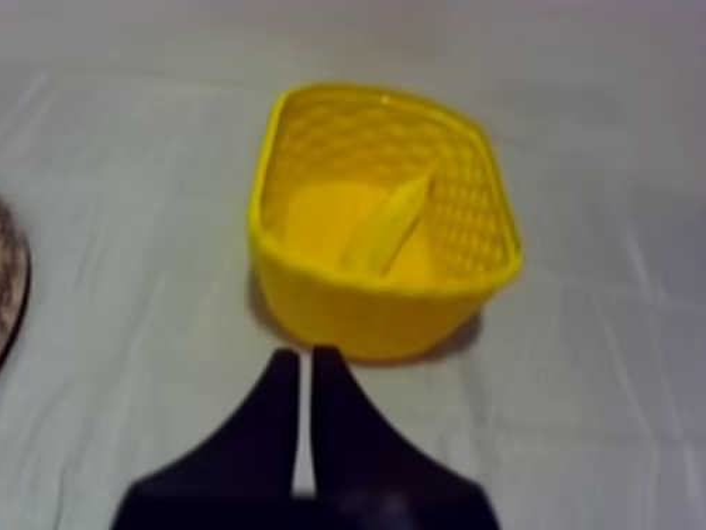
(1) Work out how far the spot at 64,123 is from the camera's viewpoint. No need to be exact.
Solution: roughly 50cm
(2) Could you estimate how far the yellow basket at 374,316 is from the camera? No need to be exact.
Solution: roughly 33cm
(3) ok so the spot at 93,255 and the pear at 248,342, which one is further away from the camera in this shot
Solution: I can't answer that: there isn't a pear in the photo.
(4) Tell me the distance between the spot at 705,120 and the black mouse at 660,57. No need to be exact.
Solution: I can't answer that: there isn't a black mouse in the photo.
(5) Give an estimate of the distance between the spot at 371,330 and the spot at 663,439. No need to be exact.
Solution: roughly 28cm
